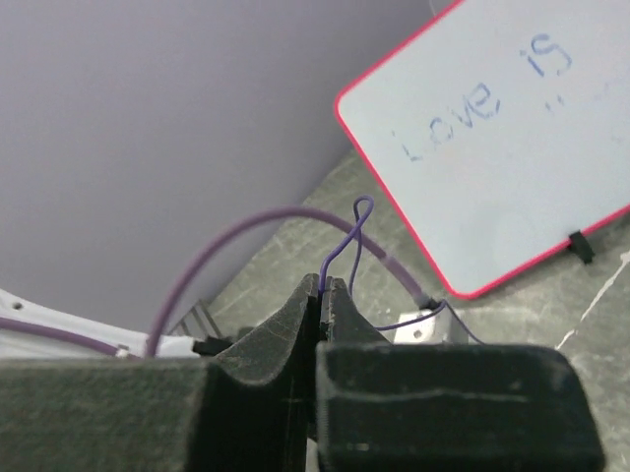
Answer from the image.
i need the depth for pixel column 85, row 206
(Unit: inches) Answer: It's about 25.0 in away.
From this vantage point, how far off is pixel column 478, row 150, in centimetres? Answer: It's about 47.4 cm away.
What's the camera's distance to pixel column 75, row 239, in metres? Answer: Its depth is about 0.647 m.
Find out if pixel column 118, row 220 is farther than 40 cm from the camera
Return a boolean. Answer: True
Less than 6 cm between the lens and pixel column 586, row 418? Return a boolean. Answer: True
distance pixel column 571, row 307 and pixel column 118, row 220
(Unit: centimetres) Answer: ~62.3 cm
